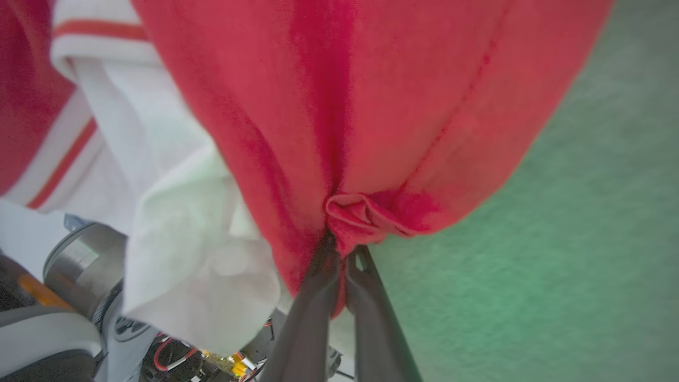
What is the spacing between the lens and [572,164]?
0.06 m

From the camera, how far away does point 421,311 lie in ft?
0.30

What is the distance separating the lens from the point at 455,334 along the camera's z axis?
90 mm

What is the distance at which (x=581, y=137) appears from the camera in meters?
0.06

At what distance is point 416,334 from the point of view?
9.6 centimetres

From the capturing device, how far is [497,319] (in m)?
0.08

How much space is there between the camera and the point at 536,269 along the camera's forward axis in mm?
72

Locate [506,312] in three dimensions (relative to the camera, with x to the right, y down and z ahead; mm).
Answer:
(53, 38, 81)

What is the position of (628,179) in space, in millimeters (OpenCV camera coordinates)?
(67, -3, 57)

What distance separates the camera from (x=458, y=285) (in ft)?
0.27

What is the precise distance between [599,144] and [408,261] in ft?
0.18

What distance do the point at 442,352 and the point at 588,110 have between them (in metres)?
0.09

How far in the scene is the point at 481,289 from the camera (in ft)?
0.26

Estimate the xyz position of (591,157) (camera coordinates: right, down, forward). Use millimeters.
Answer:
(58, -7, 58)

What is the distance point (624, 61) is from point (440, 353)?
10.0cm
